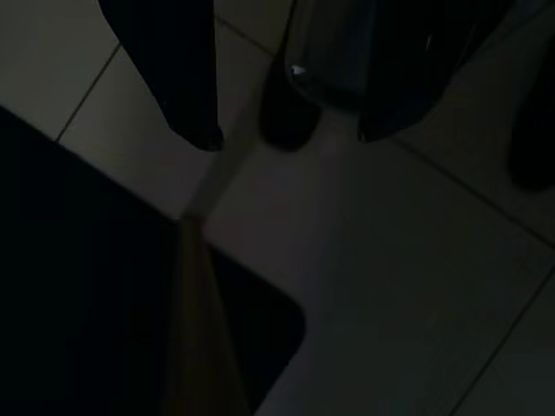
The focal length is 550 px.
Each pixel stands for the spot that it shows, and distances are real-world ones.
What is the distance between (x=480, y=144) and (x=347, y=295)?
221mm

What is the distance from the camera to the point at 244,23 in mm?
594

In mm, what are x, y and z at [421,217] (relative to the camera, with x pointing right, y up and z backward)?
(160, -10, -626)

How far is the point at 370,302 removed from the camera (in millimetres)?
637

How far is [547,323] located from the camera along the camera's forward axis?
645mm

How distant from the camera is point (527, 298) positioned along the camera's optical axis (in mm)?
641

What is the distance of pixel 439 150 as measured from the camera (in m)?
0.617

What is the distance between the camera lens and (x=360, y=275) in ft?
2.075

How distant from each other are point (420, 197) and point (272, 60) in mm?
222

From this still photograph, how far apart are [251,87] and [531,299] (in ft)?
1.298

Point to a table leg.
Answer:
[204,408]

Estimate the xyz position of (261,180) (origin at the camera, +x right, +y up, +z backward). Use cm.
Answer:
(-1.8, 3.0, -61.5)

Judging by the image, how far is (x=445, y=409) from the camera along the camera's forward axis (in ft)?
2.157

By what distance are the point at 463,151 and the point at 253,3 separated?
0.918 feet

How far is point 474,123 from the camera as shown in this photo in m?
0.614
